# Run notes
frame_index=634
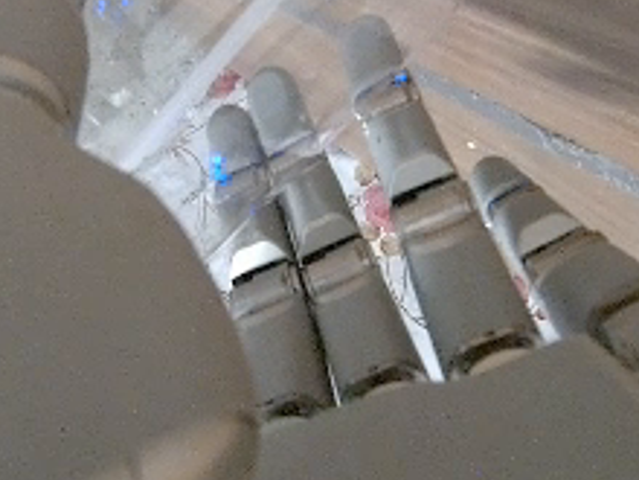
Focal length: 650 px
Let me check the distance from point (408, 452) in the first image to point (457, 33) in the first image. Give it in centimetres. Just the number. 19.9
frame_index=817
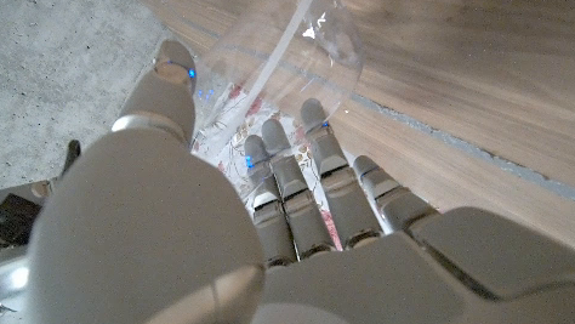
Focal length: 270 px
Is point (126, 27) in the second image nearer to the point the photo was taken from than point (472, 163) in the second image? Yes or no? no
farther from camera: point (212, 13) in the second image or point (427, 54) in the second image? point (212, 13) in the second image
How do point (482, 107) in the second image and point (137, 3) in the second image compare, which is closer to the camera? point (482, 107) in the second image
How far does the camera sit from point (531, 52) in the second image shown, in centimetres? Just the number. 11.8
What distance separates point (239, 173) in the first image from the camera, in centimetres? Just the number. 13.7
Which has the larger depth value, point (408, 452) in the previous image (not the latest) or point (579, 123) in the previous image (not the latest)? point (579, 123) in the previous image (not the latest)
